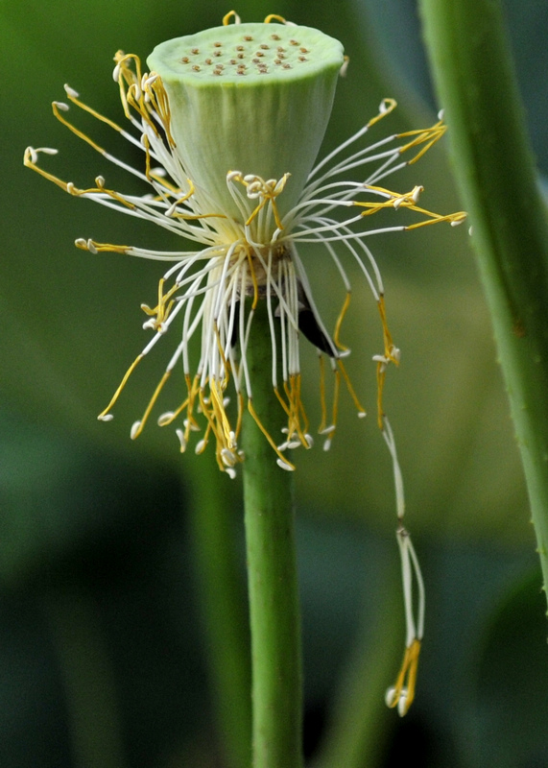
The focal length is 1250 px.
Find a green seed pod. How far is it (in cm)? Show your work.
Pixel: (249, 103)
Edges: (178, 147), (341, 45)
Apparent size = sqrt((341 - 178)^2 + (147 - 45)^2) = 192 px
Physical size: about 3.9 cm
Distance = focal length * physical size / apparent size = 1250 * 3.9 / 192 = 25.4 cm
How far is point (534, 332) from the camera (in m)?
0.242
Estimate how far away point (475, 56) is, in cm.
22.5
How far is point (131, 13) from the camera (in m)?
0.359
